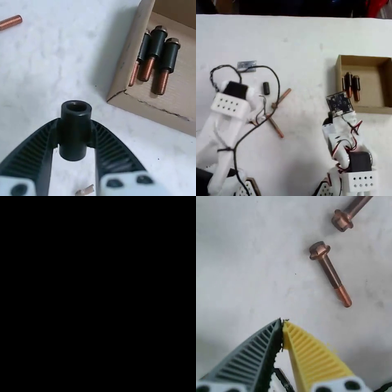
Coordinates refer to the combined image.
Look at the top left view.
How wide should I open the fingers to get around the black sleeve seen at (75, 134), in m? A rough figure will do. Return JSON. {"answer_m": 0.02}
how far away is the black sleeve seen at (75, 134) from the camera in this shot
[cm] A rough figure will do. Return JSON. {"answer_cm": 12}
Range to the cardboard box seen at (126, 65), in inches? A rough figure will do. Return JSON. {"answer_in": 7}
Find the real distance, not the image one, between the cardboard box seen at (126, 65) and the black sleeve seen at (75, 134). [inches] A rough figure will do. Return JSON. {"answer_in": 4}
